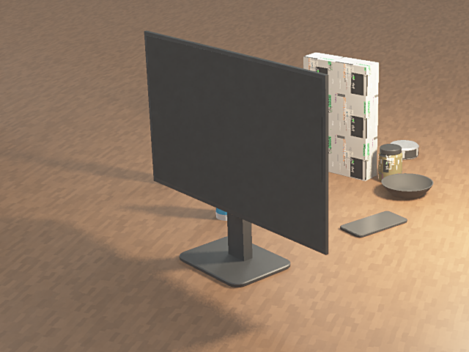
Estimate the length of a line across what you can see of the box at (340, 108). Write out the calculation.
Physical size ≈ 32.3 cm
Endpoints: (339, 174), (341, 57)
Apparent size = √((341 - 339)² + (174 - 57)²) = 117 px
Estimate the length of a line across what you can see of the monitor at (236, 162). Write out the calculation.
Physical size ≈ 49.4 cm
Endpoints: (236, 52), (237, 287)
Apparent size = √((237 - 236)² + (287 - 52)²) = 235 px
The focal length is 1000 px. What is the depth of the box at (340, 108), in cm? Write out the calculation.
Distance from the camera = focal length · physical size / apparent size = 1000 · 32.3 / 117 = 276.1 cm
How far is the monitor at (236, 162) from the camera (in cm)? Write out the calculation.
Distance from the camera = focal length · physical size / apparent size = 1000 · 49.4 / 235 = 210.2 cm
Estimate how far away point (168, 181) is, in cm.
236.0
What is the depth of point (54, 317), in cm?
201.6
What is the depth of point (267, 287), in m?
2.115
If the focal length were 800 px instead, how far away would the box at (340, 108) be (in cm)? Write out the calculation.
Distance from the camera = focal length · physical size / apparent size = 800 · 32.3 / 117 = 220.9 cm
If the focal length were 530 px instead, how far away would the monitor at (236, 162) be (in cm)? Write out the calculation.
Distance from the camera = focal length · physical size / apparent size = 530 · 49.4 / 235 = 111.4 cm
